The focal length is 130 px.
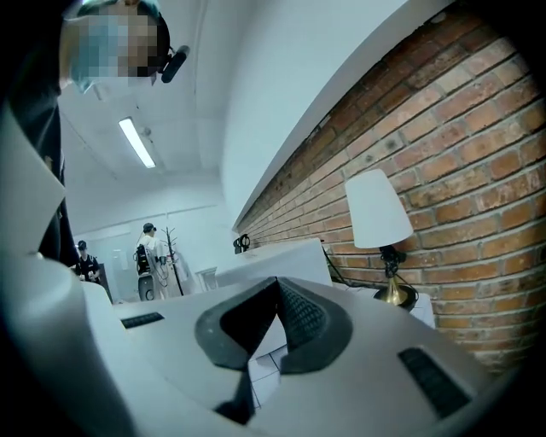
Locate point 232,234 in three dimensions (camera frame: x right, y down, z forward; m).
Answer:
(-1.012, 0.460, 2.880)

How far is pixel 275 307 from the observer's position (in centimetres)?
9.8

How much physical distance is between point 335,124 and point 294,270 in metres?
0.553

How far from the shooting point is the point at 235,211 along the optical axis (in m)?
1.898

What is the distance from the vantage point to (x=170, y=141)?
179.3 centimetres

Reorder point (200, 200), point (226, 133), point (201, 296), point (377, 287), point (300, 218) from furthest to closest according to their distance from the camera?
point (200, 200), point (226, 133), point (300, 218), point (377, 287), point (201, 296)

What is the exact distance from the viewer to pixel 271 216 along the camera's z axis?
3.733ft

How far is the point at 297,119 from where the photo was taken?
0.423 meters

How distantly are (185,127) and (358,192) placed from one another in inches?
103.85

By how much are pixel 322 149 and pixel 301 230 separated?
1.516 feet

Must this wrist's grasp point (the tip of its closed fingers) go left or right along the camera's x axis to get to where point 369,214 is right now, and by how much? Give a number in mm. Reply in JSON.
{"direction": "right", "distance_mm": 229}

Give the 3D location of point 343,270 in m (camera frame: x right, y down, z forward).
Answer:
(0.311, 0.258, 0.531)

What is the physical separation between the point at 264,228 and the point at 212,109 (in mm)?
1986

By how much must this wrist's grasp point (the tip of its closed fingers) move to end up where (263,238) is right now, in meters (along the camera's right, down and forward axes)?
(-0.140, 0.222, 1.339)

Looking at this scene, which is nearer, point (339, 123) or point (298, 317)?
point (298, 317)

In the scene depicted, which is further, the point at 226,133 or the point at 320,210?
the point at 226,133

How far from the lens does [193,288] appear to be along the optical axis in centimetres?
221.3

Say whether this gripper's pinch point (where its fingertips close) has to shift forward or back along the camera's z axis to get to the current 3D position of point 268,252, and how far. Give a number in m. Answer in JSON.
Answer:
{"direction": "forward", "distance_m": 0.280}

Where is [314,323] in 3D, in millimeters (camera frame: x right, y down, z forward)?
(22, 64, 60)

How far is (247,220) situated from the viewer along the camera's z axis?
1.941 m

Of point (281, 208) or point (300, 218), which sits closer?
point (300, 218)

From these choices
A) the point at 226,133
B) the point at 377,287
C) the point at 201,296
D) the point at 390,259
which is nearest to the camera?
the point at 201,296

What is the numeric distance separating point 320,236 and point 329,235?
0.067 metres

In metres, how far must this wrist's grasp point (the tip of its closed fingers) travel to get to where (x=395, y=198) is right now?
0.329

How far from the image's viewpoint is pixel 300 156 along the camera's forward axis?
0.657m

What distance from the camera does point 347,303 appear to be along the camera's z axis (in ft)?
0.204

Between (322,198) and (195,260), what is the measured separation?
2.869 meters
